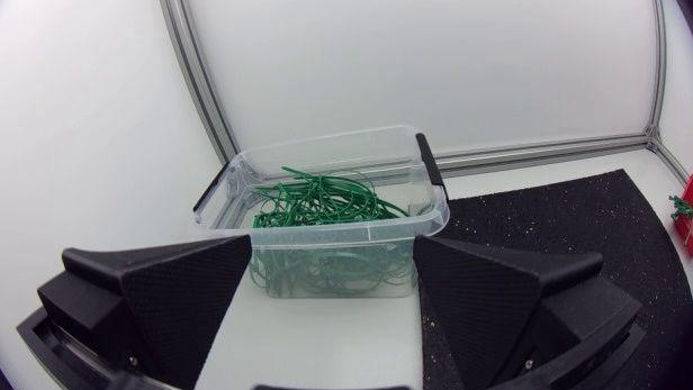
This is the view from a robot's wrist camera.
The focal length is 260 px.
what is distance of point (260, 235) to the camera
23.7 centimeters
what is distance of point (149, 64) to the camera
29.4 centimeters
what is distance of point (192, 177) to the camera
42.6 centimeters
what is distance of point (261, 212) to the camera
36.8 centimeters
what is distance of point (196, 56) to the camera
37.8 centimeters
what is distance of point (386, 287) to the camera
31.0 centimeters
